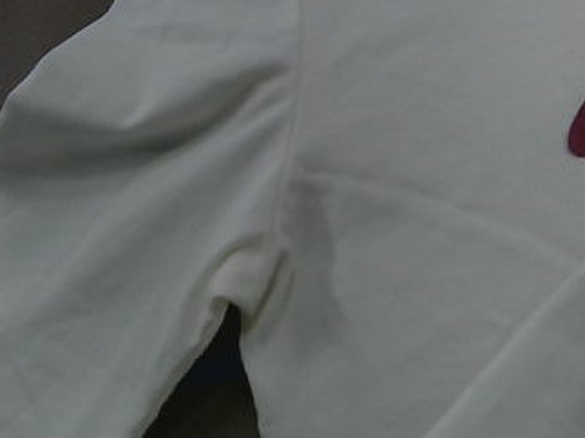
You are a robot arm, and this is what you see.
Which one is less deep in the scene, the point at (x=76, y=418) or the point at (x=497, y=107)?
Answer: The point at (x=497, y=107)
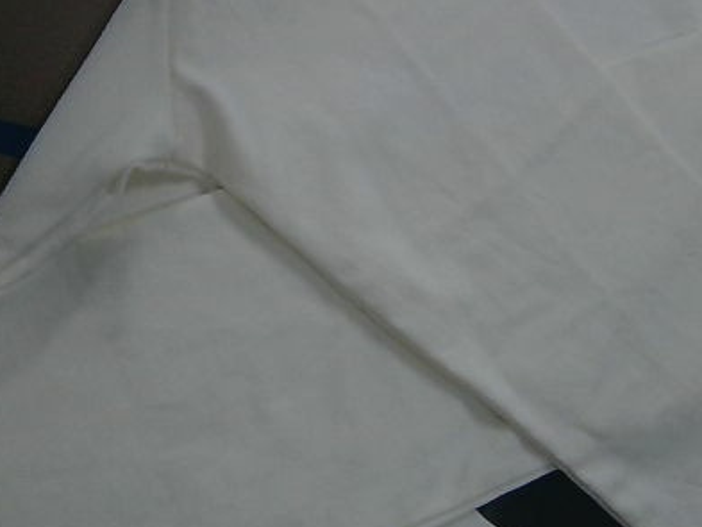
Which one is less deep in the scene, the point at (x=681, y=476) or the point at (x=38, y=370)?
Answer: The point at (x=38, y=370)
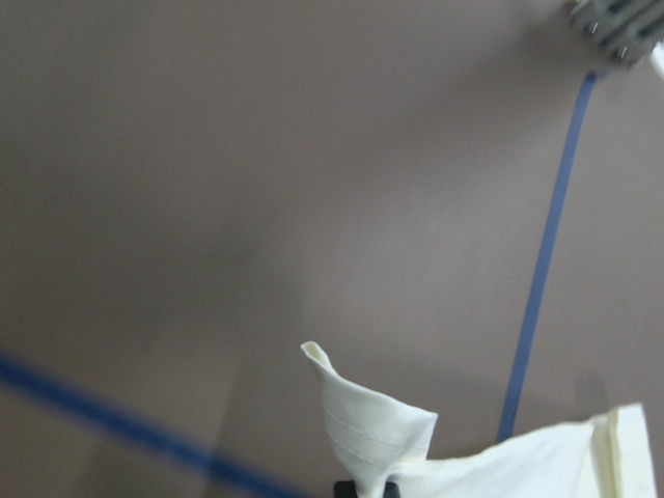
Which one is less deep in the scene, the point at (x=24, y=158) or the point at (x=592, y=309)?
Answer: The point at (x=24, y=158)
